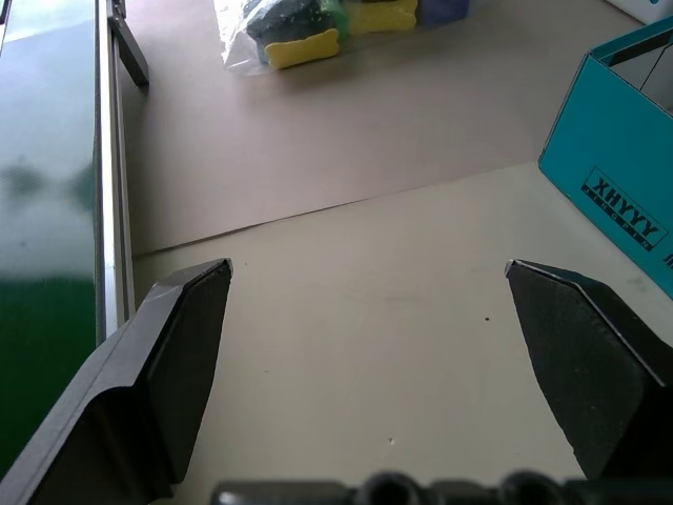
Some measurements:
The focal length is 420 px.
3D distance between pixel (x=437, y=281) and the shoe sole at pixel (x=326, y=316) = no shoe sole in view
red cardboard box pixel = not visible
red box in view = no
